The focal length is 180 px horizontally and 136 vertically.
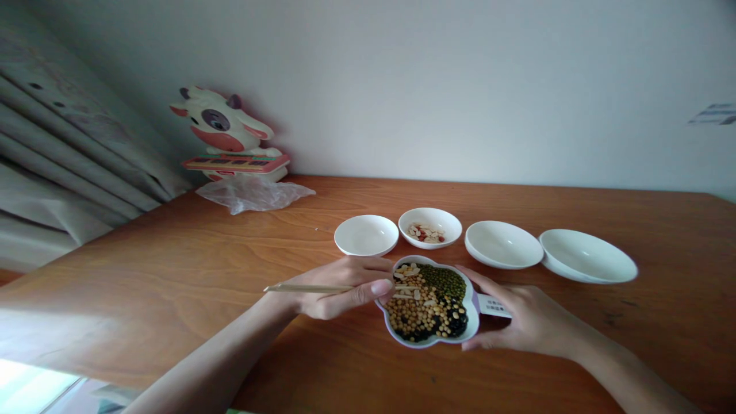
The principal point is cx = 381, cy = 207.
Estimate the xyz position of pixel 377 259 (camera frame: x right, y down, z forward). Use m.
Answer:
(-0.005, 0.083, 0.215)

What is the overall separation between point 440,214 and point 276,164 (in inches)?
18.96

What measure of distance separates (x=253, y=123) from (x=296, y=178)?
20.7cm

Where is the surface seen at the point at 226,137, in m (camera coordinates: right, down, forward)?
(-0.416, -0.249, 0.477)

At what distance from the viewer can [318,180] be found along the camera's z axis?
56.4 cm

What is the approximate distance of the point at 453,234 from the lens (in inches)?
13.76

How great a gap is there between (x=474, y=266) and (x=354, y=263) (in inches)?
9.63

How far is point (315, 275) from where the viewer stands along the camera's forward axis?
8.02 inches

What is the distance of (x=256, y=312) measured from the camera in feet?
0.63

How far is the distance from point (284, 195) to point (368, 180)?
244mm

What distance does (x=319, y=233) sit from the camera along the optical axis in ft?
1.31

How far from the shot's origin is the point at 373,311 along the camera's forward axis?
0.26 metres

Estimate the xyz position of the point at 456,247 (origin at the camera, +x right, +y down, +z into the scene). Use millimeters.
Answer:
(158, 112, 380)

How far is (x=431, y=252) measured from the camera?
37.0 cm

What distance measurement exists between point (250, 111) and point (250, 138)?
0.08 metres

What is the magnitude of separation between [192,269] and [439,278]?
1.453ft

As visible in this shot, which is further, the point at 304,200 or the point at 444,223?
the point at 304,200

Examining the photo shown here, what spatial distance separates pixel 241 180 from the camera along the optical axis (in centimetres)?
50.4

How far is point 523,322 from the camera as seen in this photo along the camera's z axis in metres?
0.20
